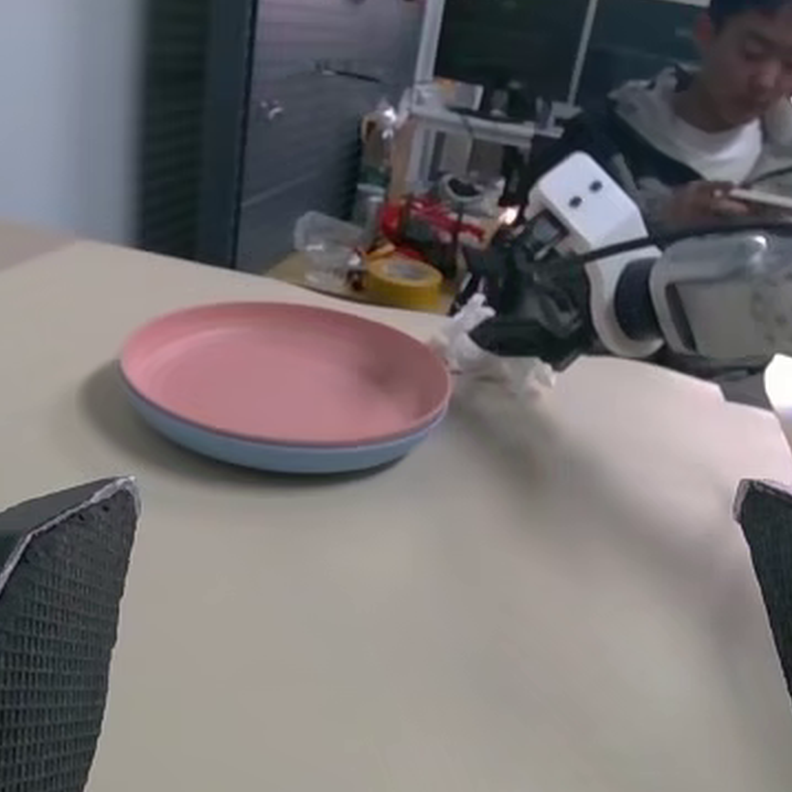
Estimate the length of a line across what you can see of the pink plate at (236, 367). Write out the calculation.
Actual span ≈ 19.2 cm
Opposite edges: (122, 353), (448, 394)
Span in the image = √((448 − 122)² + (394 − 353)²) = 329 px
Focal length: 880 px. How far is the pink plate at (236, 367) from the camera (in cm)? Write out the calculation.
Distance = focal length × actual span / span in the image = 880 × 19.2 / 329 = 51.4 cm
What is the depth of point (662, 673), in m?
0.36
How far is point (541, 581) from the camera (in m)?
0.41
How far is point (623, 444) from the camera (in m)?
0.55
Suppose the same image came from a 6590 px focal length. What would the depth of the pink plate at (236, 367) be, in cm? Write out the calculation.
Distance = focal length × actual span / span in the image = 6590 × 19.2 / 329 = 384.6 cm
